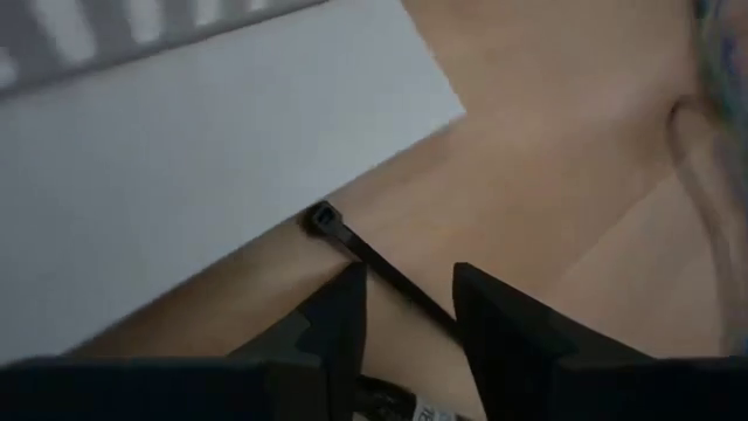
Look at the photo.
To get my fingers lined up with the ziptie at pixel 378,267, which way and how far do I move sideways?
left by 0.010 m
